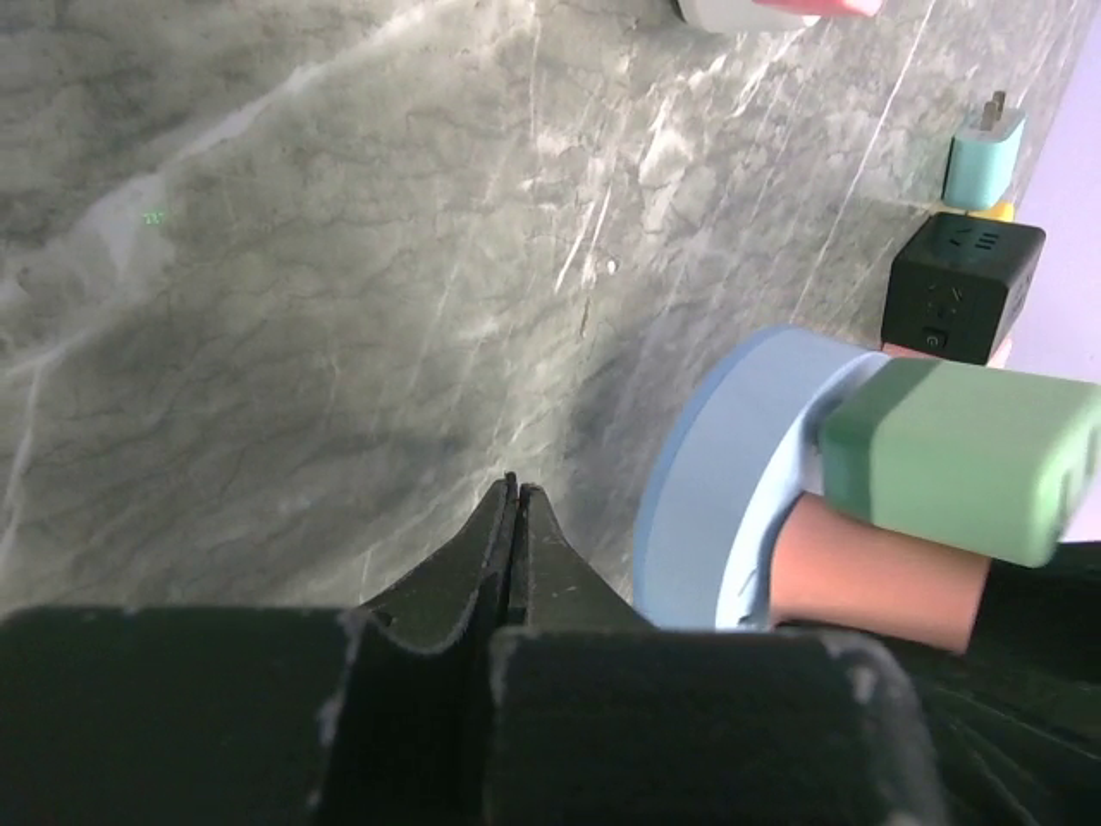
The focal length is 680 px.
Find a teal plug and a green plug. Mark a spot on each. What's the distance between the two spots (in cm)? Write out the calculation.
Teal plug: pixel (988, 138), depth ≈ 36.7 cm
Green plug: pixel (969, 456), depth ≈ 13.4 cm
Difference across the image ≈ 22.6 cm
Depth difference = 36.7 - 13.4 = 23.3 cm
Total distance = √(difference across the image² + depth difference²) = √(22.6² + 23.3²) = 32.5 cm
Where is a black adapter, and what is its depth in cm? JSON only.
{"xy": [960, 276], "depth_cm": 35.5}
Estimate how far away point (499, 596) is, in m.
0.086
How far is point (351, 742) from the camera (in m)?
0.037
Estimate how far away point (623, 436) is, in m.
0.226
